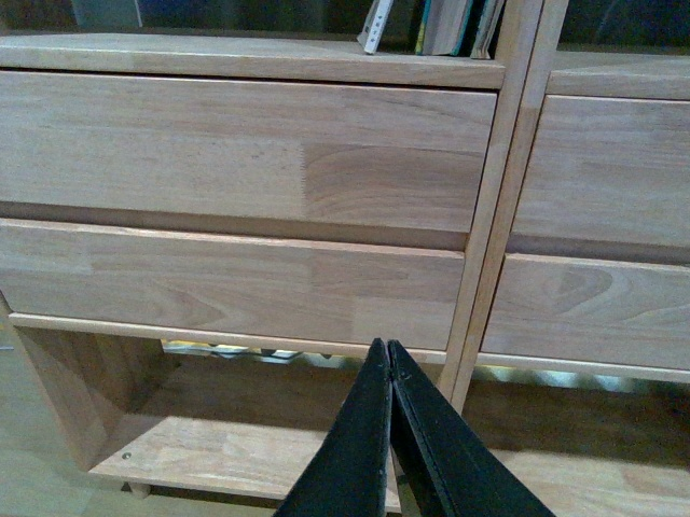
- Of the two, the white paperback located at column 376, row 26 and the low open shelf board located at column 217, row 453, which one is farther back? Return JSON.
- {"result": "low open shelf board"}
- Which is further into the scene, the point at column 61, row 323 or the teal book located at column 452, row 26? Return JSON.
- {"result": "point at column 61, row 323"}
- Tell me the distance from the viewpoint to the point at column 58, row 119. Give it in cm. Return JSON.
- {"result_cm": 39.3}
- When you look at this picture and think about how far things are from the camera, which would you say is nearer, the point at column 597, row 28 or the point at column 41, row 56? Return JSON.
- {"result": "point at column 41, row 56"}
- What depth does the camera see the point at column 432, row 162 at? Give it in cm. Return JSON.
- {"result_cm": 38.2}
- At what distance from the camera does the point at column 374, row 181 appear? Give it in cm. Return JSON.
- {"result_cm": 39.6}
- depth of the point at column 162, row 156
Give it in cm. Return JSON.
- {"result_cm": 40.2}
